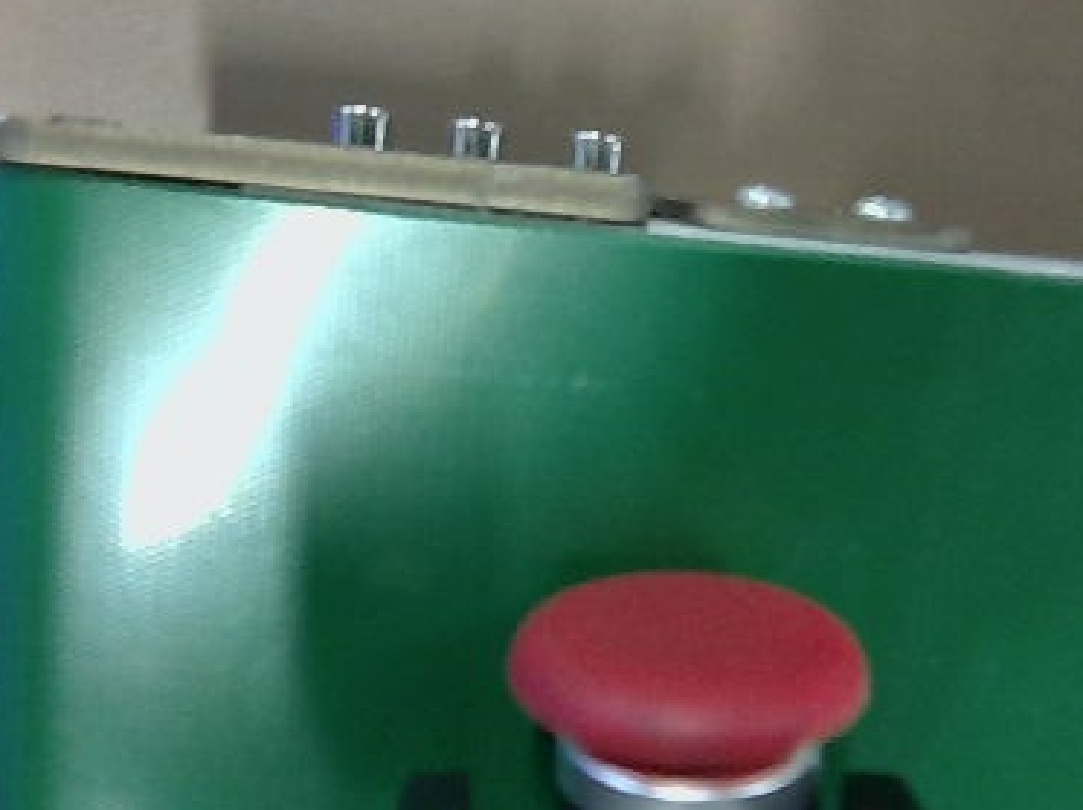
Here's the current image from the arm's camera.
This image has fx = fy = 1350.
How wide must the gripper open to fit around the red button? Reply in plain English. About 3.9 cm.
